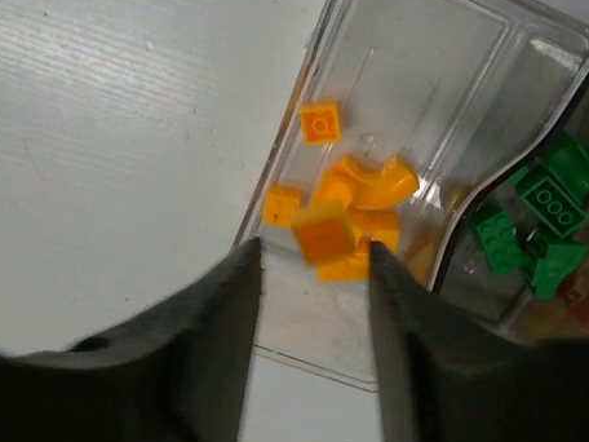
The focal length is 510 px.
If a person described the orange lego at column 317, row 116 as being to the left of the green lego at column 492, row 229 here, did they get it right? Yes.
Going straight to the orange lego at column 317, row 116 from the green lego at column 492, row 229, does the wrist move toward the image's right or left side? Left.
